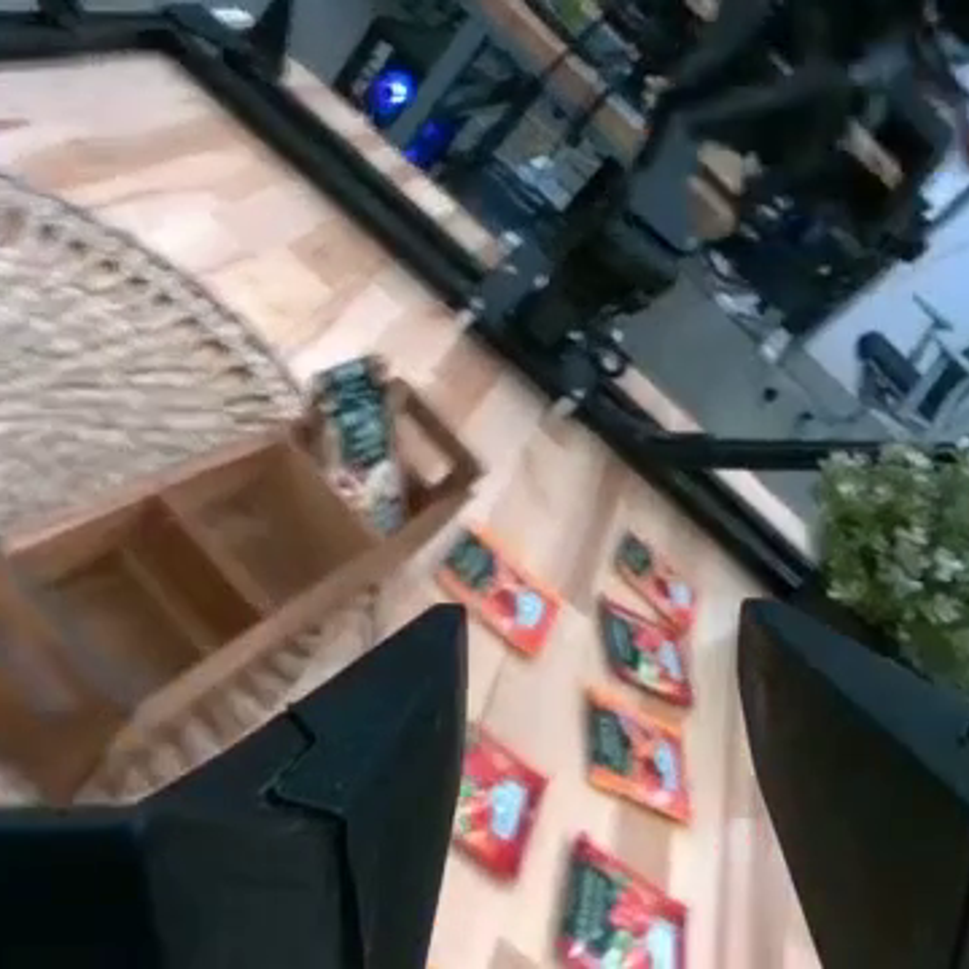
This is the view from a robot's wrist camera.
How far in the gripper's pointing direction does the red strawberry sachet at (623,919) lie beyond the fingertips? approximately 0.223 meters
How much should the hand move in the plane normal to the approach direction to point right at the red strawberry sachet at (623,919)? 0.033 meters to the right and 0.276 meters down
